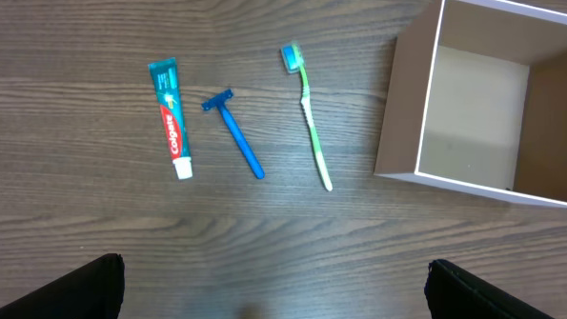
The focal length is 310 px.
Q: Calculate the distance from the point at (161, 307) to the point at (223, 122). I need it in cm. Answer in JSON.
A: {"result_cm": 23.1}
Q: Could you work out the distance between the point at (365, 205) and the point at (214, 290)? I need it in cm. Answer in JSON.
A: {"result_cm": 20.9}
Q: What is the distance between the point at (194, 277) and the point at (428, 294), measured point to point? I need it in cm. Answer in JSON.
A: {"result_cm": 32.2}
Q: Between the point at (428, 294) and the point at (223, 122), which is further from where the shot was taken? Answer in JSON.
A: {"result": "point at (223, 122)"}
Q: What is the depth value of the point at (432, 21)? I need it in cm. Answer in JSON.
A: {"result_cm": 31.2}
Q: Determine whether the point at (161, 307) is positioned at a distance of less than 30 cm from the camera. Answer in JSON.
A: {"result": false}
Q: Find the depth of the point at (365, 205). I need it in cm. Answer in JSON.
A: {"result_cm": 38.5}
